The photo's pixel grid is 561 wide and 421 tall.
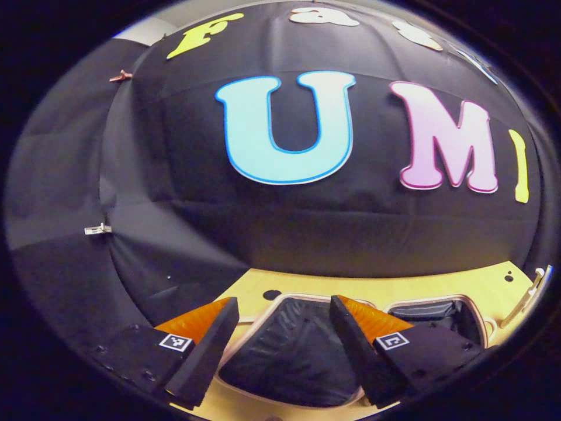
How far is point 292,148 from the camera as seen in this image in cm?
39.3

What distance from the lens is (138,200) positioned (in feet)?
1.633

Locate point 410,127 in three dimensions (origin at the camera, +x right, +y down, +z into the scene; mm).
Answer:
(294, -218, 310)

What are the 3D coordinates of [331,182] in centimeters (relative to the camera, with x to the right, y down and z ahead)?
(11.4, -7.2, 40.1)

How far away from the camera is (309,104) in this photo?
355 mm

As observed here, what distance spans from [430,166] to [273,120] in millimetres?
387

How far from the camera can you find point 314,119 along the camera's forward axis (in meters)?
0.364

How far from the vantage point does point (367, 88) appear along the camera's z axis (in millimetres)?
310

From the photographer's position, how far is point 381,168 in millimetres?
365

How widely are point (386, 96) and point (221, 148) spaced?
430mm

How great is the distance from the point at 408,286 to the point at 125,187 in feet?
3.185

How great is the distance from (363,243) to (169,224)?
1.860 feet

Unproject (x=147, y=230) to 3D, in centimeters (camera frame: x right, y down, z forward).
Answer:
(-43.4, 7.2, 49.6)

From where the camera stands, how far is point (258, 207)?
46.3 cm

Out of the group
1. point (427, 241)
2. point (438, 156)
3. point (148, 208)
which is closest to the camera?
point (438, 156)

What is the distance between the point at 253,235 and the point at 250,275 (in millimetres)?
169

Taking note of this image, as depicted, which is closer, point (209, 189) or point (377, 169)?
point (377, 169)

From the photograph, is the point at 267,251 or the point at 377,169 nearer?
the point at 377,169

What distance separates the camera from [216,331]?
8.5cm

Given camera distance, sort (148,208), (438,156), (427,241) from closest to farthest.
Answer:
(438,156)
(427,241)
(148,208)

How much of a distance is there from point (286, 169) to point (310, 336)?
397 millimetres

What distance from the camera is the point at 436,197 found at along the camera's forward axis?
1.117ft

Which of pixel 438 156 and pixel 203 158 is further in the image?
pixel 203 158
